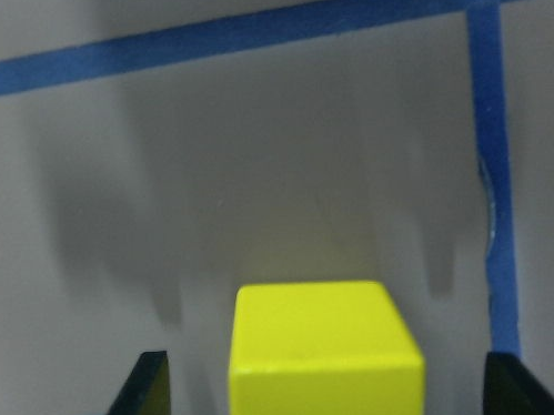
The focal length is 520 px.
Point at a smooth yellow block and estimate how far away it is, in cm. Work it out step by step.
Position in the image: (328, 374)
Edges: (229, 372), (423, 372)
Span in pixels = 423 - 229 = 194 px
Actual span ≈ 5.3 cm
Distance from the camera = focal length * actual span / span in pixels = 520 * 5.3 / 194 = 14.2 cm
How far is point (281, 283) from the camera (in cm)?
18.8
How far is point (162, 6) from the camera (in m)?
0.163
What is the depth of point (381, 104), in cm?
17.1
